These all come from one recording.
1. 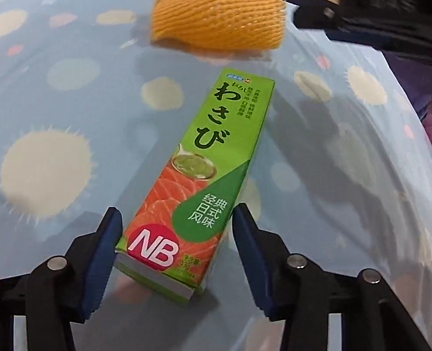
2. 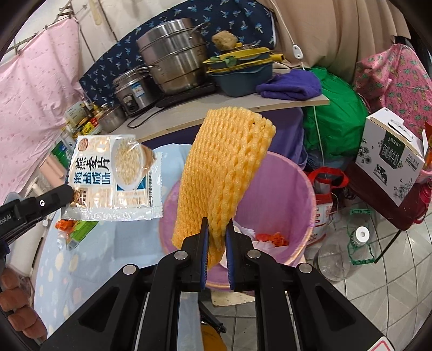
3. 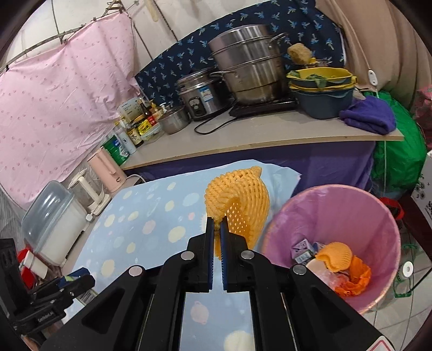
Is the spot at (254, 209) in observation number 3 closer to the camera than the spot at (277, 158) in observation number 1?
Yes

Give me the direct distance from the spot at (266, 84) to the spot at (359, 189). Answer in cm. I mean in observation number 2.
51.9

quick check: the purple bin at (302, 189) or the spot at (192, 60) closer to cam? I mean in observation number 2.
purple bin at (302, 189)

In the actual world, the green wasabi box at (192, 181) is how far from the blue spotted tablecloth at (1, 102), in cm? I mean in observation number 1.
16.8

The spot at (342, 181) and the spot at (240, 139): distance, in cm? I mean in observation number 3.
43.2

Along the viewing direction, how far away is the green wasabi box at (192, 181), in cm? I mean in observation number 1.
12.4

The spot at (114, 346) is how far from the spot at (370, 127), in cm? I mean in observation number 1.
27.5

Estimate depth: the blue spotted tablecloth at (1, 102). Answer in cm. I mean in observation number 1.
15.3

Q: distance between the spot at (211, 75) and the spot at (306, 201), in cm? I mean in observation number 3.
55.9

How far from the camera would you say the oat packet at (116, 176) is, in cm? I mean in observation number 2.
14.3

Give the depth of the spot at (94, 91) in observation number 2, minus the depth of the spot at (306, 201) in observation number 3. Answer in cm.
64.7

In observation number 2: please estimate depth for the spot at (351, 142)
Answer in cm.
46.3

